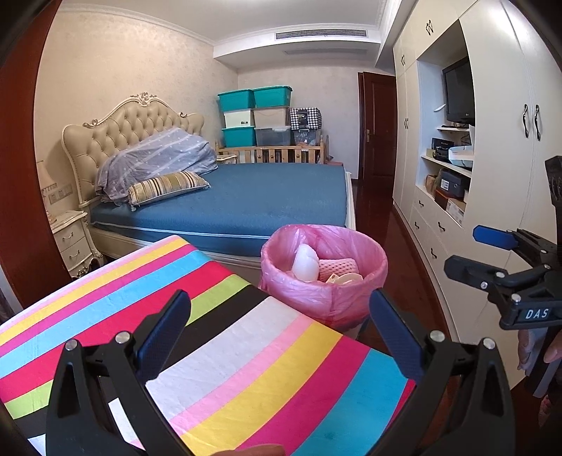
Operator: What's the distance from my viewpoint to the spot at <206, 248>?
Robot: Approximately 40.6 inches.
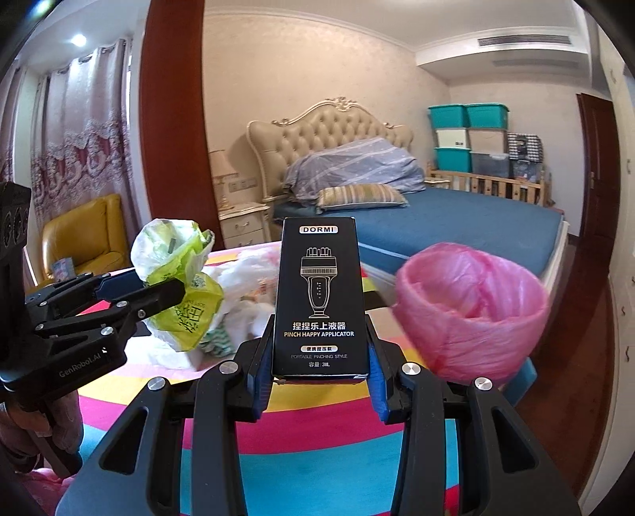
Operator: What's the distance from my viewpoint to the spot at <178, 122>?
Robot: Approximately 27.5 inches.
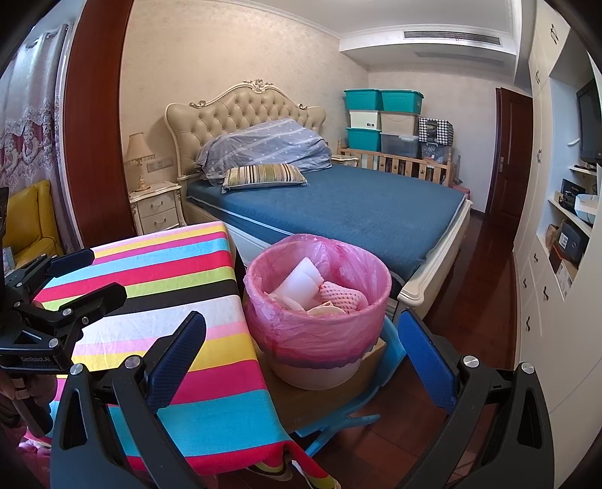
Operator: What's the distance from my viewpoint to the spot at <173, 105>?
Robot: Approximately 60.6 inches.
